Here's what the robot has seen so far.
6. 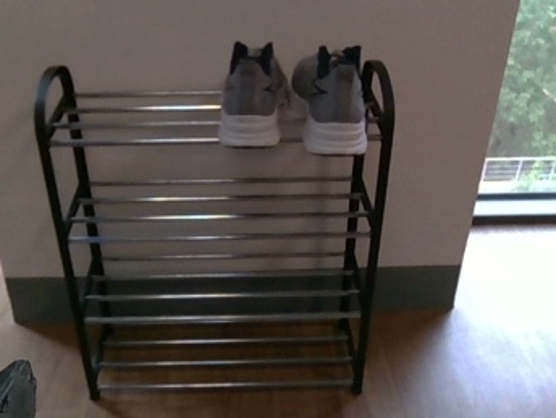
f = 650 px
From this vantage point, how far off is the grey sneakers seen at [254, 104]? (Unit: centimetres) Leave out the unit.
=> 85.1
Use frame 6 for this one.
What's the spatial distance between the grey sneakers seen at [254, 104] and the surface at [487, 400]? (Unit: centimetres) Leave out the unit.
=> 66.1
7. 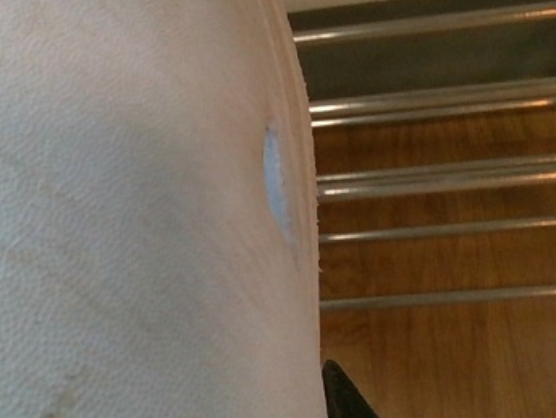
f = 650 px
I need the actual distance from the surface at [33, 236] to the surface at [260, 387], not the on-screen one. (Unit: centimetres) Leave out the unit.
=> 2.8
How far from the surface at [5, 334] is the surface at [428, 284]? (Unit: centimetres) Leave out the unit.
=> 52.3
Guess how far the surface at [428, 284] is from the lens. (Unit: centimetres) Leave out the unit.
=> 55.4
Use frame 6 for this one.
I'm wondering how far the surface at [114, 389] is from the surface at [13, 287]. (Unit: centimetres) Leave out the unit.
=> 29.3
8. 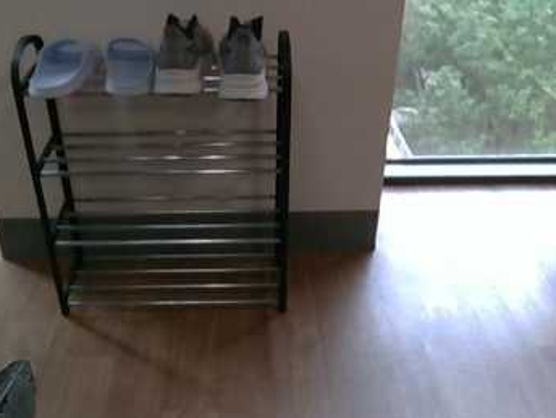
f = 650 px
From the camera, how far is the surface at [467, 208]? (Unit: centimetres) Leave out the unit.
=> 177.1
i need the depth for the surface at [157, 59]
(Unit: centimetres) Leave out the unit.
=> 123.2
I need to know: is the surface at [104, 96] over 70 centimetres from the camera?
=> yes
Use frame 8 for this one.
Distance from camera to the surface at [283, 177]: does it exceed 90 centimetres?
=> yes
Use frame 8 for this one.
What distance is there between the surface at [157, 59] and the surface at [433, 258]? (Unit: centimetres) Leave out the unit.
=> 78.5
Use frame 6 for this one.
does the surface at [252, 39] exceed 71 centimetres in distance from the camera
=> yes
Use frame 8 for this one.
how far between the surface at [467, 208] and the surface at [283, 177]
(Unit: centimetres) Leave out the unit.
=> 65.4
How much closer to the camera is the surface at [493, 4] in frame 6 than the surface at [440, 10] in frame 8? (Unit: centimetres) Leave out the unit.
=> 77.2
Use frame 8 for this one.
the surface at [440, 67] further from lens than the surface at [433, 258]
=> yes
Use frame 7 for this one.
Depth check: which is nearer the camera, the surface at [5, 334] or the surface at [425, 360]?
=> surface at [5, 334]
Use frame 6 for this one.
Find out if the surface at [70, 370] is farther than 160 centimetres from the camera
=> no
